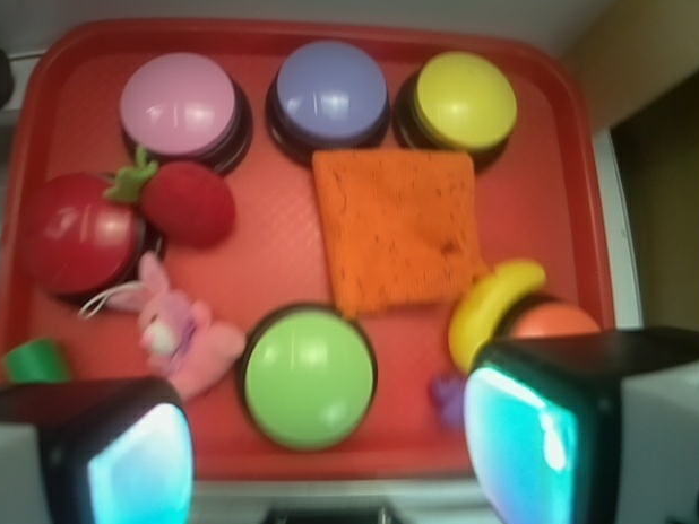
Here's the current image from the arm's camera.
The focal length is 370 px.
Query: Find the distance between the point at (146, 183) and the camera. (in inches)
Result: About 8.3 inches from the camera.
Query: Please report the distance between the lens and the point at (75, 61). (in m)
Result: Depth: 0.250 meters.
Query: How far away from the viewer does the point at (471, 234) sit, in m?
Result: Looks like 0.240 meters.
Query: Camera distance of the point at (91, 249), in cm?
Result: Roughly 21.1 centimeters from the viewpoint.
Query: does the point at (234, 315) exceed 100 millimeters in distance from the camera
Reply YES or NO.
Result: YES
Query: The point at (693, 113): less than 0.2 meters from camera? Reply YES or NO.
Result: NO
